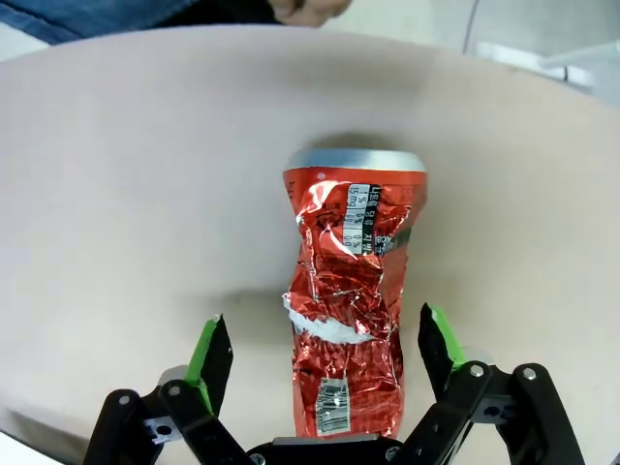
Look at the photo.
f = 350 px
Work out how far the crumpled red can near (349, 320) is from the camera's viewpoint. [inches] 4.6 inches.
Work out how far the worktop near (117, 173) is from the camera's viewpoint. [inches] 6.0 inches.
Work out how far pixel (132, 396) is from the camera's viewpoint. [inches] 3.7 inches.
